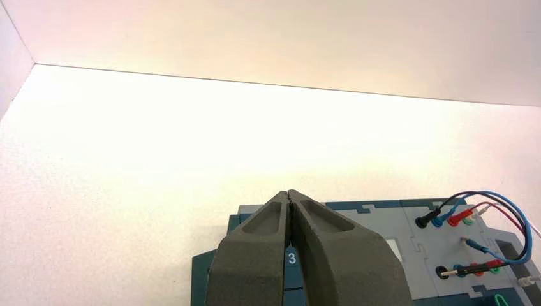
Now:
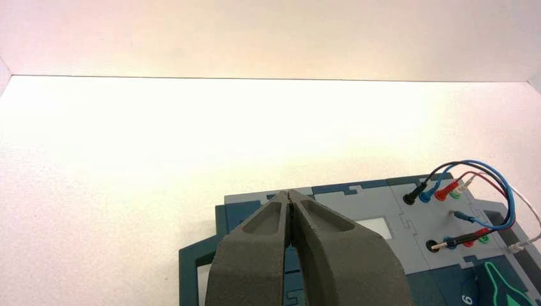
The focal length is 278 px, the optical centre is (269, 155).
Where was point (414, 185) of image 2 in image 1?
[427, 208]
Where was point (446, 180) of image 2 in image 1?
[460, 206]
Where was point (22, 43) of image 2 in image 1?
[48, 35]
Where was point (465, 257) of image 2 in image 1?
[474, 287]
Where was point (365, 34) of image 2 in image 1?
[387, 49]
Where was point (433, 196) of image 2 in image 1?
[446, 221]
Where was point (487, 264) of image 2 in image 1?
[496, 296]
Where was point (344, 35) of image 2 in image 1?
[365, 49]
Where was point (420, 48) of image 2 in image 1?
[440, 67]
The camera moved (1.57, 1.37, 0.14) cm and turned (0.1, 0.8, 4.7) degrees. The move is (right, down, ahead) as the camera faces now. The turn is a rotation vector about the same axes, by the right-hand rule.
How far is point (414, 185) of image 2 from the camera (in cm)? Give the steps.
Match in image 1: (427, 208)
Lens distortion: small
Without the rotation = (427, 208) rotated by (-0.1, -0.8, -4.7) degrees = (426, 195)
Shift in x = 426 − 414 = 12 px
Pixels from centre = 426 − 269 = 157 px
Depth = (focal length × move right − pixels from centre × move ahead) / shift = (278 × 1.57 − 157 × 0.14) / 12 = (436.46 − 21.98) / 12 = 414.48 / 12 = 34.5 cm
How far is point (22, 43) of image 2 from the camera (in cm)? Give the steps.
Match in image 1: (48, 35)
Lens distortion: small
Without the rotation = (48, 35) rotated by (-0.1, -0.8, -4.7) degrees = (33, 53)
Shift in x = 33 − 22 = 11 px
Pixels from centre = 33 − 269 = -236 px
Depth = (focal length × move right − pixels from centre × move ahead) / shift = (278 × 1.57 − (-236) × 0.14) / 11 = (436.46 − (-33.04)) / 11 = 469.5 / 11 = 42.7 cm
